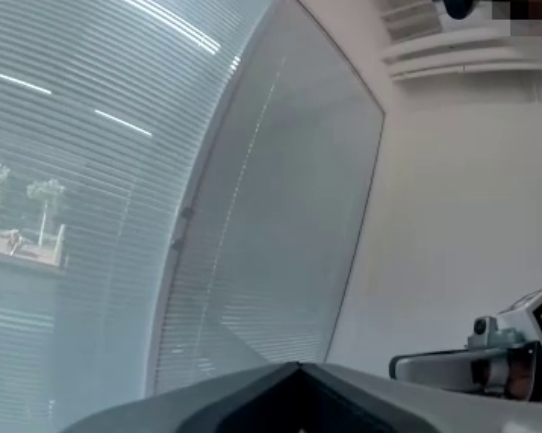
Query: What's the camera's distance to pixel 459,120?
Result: 1.28 m
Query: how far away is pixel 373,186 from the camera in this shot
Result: 1.45 m
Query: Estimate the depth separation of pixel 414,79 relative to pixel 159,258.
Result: 0.94 m
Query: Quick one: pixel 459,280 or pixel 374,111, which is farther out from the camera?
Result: pixel 374,111
